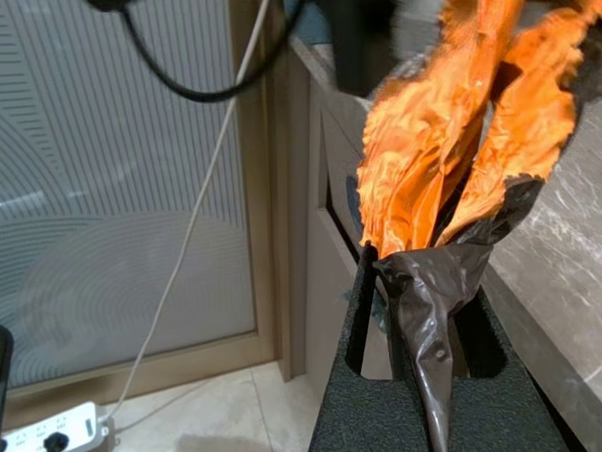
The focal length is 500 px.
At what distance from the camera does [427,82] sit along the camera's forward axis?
96 millimetres

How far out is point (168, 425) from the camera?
1150mm

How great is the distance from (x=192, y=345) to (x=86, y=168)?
0.51 metres

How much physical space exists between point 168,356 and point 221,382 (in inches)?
5.84

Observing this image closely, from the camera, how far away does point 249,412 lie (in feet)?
3.83

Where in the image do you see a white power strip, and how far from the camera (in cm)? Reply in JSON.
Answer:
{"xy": [79, 429], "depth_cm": 103.8}

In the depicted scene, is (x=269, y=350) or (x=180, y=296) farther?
(x=269, y=350)

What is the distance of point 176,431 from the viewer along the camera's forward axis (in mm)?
1139

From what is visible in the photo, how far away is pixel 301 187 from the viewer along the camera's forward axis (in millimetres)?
875

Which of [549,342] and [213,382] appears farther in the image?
[213,382]

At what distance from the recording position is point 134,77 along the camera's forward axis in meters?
0.79

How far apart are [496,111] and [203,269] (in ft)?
3.29

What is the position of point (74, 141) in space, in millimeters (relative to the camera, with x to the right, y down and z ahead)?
(-347, -130, 821)

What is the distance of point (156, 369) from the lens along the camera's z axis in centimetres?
118.1

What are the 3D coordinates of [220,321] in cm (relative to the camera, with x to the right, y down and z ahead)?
(-18.3, 21.9, 116.9)

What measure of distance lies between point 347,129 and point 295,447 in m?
0.78

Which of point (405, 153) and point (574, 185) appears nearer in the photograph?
point (405, 153)

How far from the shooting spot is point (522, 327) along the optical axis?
28.4cm
